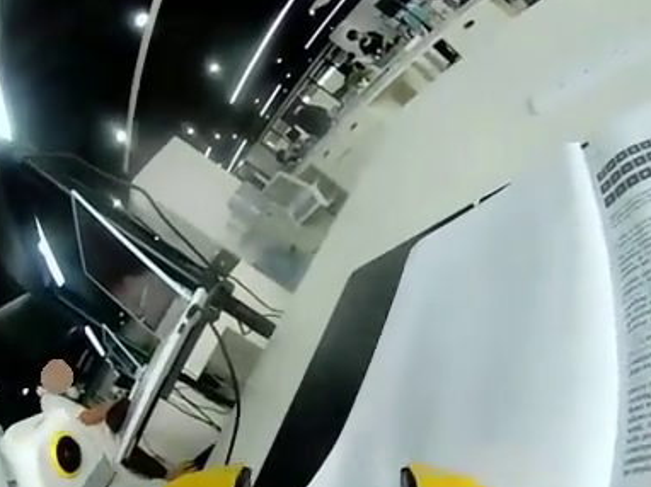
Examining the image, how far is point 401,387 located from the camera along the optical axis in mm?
209

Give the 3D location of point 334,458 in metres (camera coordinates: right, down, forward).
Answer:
(0.007, 0.142, 0.209)

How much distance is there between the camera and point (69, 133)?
2852 mm

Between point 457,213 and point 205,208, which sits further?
point 205,208

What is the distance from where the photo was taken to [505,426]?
12.4 cm

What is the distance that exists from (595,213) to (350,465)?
207 millimetres

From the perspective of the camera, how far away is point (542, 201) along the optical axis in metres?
0.20

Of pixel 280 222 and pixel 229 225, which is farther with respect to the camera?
pixel 229 225

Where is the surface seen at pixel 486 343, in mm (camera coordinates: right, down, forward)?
(86, 49, 171)

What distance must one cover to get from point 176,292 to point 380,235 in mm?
285

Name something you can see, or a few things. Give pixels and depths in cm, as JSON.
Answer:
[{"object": "blank page", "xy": [489, 341], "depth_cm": 17.1}]

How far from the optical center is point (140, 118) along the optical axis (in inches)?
152.42

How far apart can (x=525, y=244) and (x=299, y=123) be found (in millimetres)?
4915

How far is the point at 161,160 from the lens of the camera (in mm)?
4451

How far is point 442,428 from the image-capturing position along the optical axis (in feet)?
0.51

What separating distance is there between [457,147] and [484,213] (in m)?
0.19

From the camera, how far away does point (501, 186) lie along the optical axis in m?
0.27

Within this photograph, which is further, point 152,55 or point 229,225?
point 229,225
